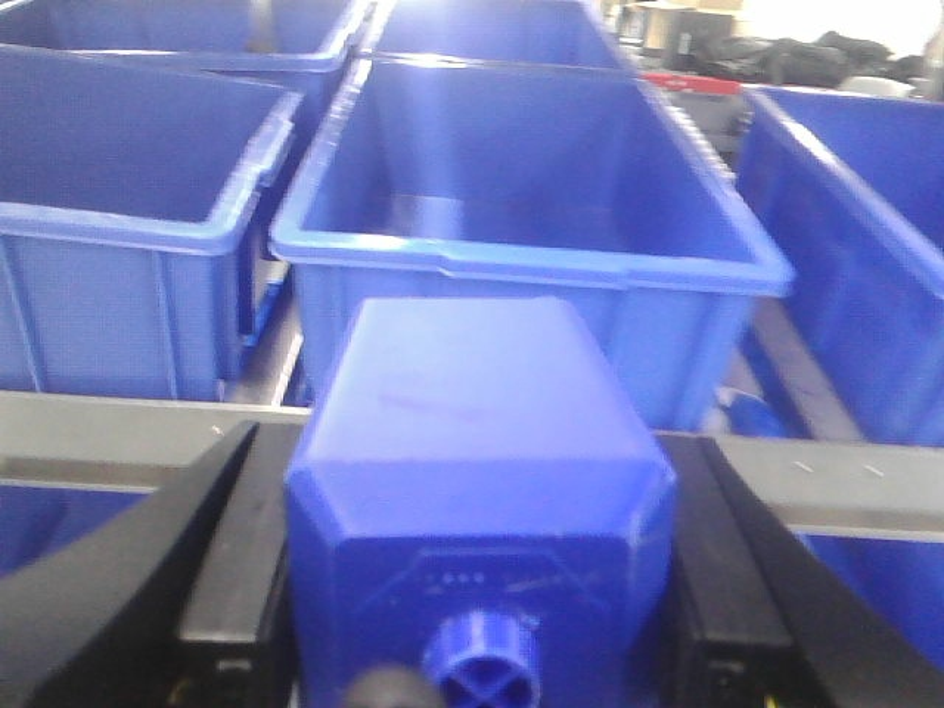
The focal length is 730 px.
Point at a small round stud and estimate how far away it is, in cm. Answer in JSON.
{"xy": [486, 664], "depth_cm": 7.7}
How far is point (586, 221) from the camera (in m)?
0.889
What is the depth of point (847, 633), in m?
0.072
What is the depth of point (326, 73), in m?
0.723
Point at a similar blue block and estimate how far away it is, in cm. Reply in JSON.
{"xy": [474, 413], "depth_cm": 9.3}
